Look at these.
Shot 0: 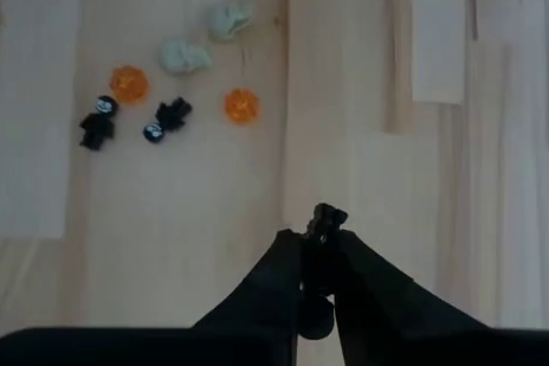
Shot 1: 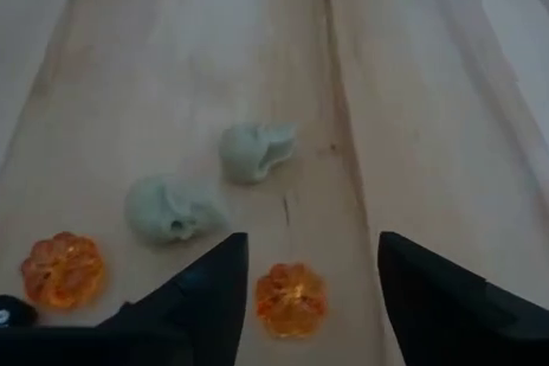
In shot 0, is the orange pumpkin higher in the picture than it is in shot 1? yes
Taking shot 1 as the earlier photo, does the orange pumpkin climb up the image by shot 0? yes
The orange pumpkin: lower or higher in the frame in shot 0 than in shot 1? higher
